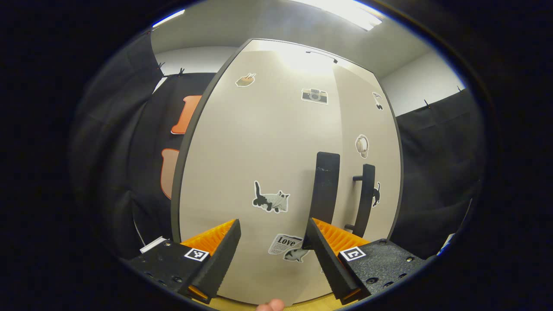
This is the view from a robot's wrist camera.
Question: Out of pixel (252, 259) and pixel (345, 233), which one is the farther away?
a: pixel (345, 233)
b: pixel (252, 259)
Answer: b

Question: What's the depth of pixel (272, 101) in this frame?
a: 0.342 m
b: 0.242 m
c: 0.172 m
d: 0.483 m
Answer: b

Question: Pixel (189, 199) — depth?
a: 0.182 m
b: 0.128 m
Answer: a

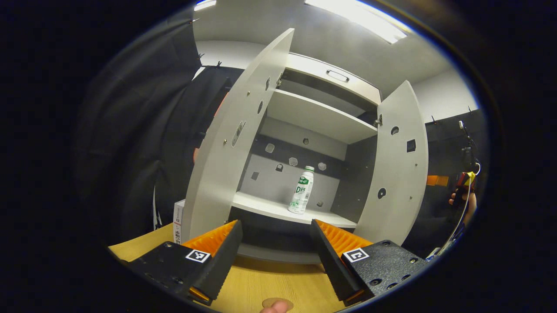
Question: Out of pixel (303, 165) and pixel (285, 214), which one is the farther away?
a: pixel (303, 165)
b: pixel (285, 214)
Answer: a

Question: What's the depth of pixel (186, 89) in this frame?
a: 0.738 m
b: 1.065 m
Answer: a

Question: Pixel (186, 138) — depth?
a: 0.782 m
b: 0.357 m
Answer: a

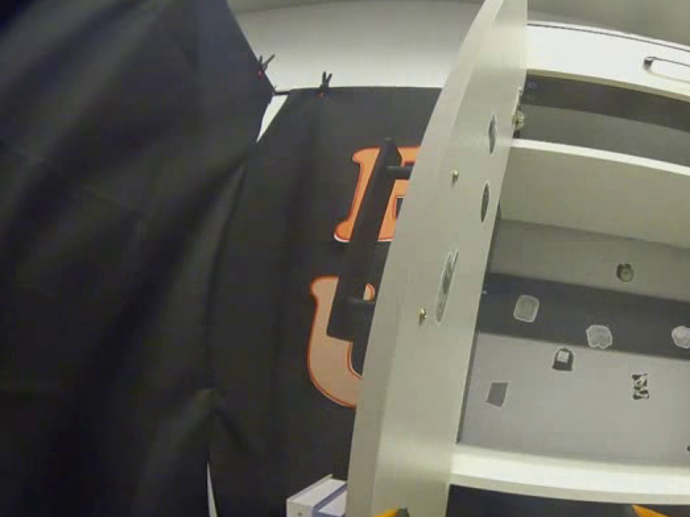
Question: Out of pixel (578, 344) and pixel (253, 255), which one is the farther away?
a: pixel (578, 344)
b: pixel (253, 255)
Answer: b

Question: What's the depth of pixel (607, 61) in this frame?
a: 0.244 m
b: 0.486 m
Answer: b

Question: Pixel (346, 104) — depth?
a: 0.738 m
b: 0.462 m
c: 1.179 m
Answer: c

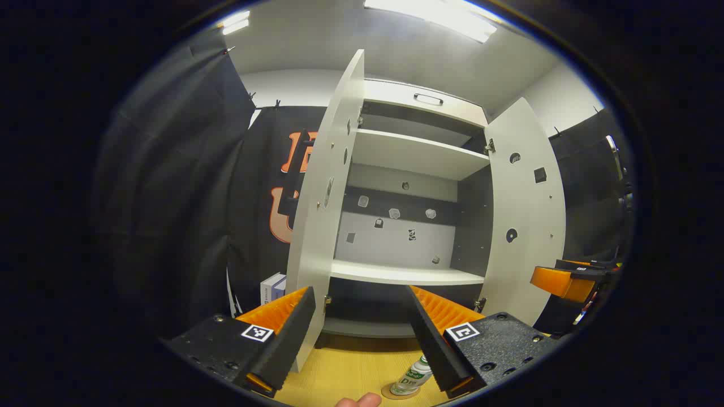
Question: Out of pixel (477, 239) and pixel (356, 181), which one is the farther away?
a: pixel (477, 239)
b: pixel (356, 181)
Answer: b

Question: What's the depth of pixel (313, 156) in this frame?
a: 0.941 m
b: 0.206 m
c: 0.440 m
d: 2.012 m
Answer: b

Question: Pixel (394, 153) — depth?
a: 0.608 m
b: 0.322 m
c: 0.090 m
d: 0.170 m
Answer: a

